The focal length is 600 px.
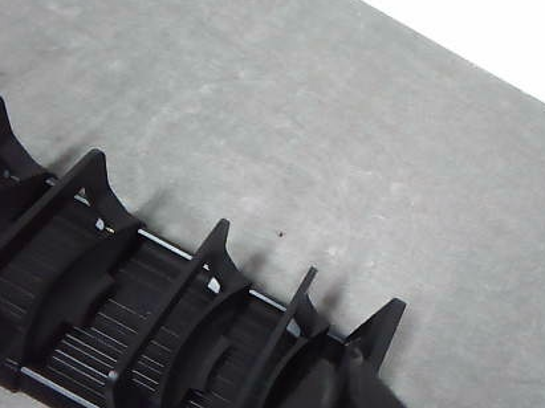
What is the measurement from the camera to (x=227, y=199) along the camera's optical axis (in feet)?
1.402

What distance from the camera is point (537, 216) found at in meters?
0.482

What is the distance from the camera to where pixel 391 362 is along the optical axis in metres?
0.379

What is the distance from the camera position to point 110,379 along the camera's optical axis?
26.5 centimetres

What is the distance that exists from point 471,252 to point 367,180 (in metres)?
0.098

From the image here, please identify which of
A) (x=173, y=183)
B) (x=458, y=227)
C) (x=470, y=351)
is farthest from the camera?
(x=458, y=227)

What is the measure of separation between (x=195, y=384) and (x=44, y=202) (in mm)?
125

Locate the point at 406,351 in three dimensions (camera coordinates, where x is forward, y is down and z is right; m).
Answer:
(0.385, 0.098, 0.088)

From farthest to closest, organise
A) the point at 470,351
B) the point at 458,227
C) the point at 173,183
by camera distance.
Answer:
1. the point at 458,227
2. the point at 173,183
3. the point at 470,351

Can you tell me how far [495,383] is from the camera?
0.384m

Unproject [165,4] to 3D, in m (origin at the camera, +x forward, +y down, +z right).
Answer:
(0.528, -0.167, -0.089)

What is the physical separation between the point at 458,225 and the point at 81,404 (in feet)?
0.966

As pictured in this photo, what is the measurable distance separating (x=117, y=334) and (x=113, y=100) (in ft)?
0.608

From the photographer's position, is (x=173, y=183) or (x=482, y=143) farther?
(x=482, y=143)

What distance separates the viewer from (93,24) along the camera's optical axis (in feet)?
1.627

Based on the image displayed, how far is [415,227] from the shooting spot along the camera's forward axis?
448 millimetres

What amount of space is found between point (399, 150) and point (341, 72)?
3.66 inches

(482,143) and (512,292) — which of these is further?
(482,143)

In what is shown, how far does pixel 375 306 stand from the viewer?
0.401 metres

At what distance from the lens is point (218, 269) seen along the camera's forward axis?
35.2 cm

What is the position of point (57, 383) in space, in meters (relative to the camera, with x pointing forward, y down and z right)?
(0.321, 0.094, -0.110)

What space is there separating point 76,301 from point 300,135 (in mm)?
214

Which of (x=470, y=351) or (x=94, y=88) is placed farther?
(x=94, y=88)
